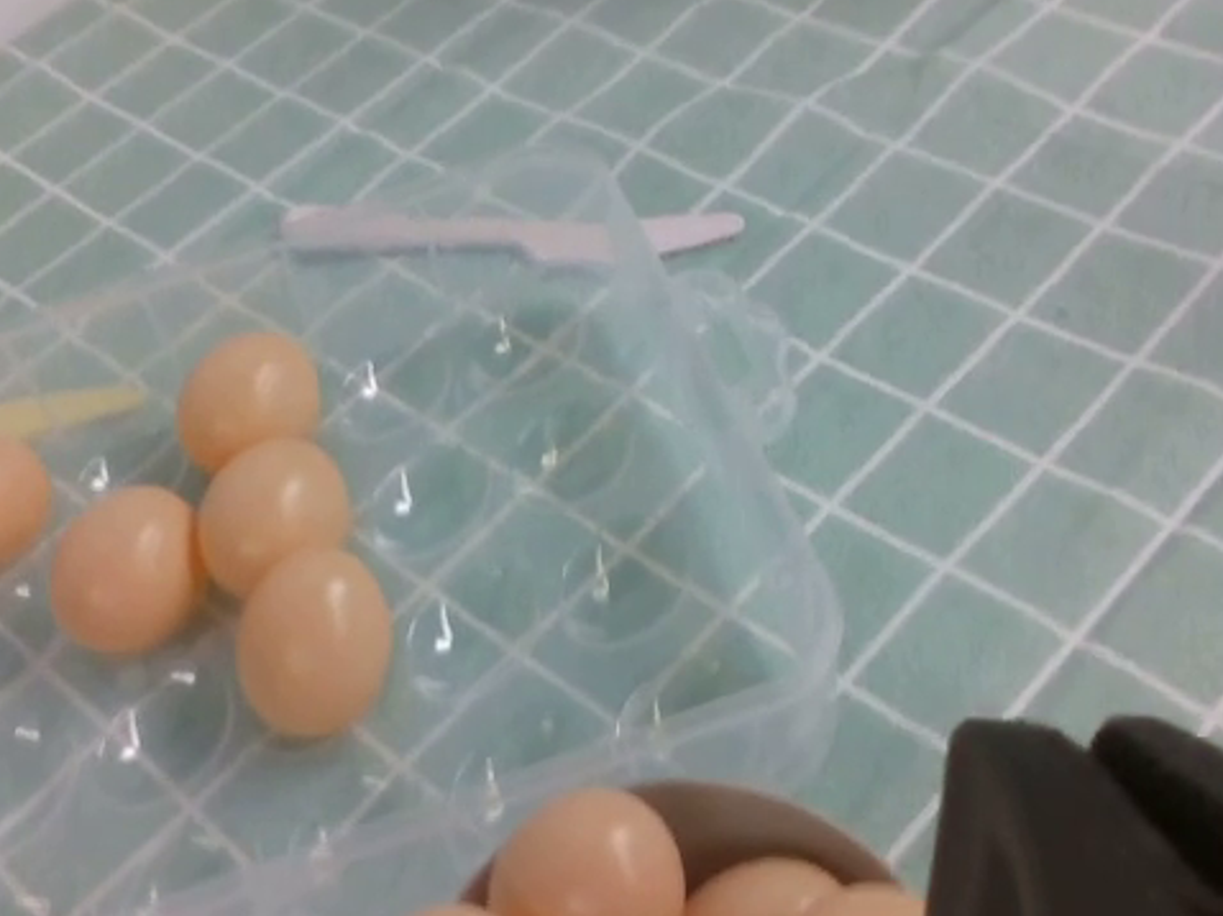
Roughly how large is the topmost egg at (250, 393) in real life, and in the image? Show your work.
Actual size ≈ 4.6 cm
Edge pixels: (176, 422), (315, 369)
Apparent size = √((315 − 176)² + (422 − 369)²) = 149 px
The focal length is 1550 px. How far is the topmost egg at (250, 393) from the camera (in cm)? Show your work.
Depth = focal length × actual size / apparent size = 1550 × 4.6 / 149 = 47.9 cm
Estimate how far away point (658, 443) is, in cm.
48.1
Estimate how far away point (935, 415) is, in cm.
46.5
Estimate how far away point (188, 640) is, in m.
0.47
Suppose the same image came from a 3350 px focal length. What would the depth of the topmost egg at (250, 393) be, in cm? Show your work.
Depth = focal length × actual size / apparent size = 3350 × 4.6 / 149 = 103.4 cm
